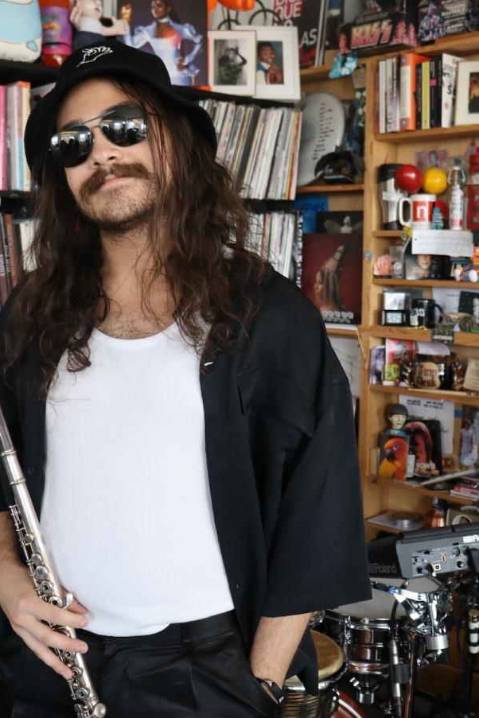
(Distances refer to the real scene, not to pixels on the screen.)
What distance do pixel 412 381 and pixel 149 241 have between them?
184cm

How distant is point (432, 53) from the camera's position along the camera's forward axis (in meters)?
2.96

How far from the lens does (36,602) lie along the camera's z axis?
1.31 meters

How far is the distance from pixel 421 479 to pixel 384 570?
3.91 feet

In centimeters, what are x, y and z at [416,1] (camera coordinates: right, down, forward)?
(61, -124, 295)

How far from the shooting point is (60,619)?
1.28m

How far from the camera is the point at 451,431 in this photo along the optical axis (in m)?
3.13

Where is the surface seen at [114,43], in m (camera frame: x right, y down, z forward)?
(-0.22, -0.55, 1.48)

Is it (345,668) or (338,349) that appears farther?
(338,349)

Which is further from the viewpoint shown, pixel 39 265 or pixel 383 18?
pixel 383 18

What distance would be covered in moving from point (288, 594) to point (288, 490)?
0.16m

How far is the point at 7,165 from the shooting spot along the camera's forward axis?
2.67m

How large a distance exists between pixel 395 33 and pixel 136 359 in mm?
2067

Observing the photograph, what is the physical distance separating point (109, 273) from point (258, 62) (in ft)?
6.26

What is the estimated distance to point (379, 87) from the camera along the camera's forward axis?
306 cm

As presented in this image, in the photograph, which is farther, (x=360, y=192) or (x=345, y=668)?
(x=360, y=192)

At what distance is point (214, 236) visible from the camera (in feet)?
5.10

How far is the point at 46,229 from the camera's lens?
167 cm

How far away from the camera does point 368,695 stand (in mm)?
2287

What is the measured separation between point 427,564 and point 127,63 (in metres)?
1.27

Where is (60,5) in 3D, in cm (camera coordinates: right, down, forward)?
(-58, -115, 274)

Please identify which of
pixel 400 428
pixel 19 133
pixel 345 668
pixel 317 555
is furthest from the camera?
pixel 400 428

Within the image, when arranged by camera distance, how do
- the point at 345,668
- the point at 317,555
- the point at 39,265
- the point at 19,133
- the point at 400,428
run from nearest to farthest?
the point at 317,555 → the point at 39,265 → the point at 345,668 → the point at 19,133 → the point at 400,428
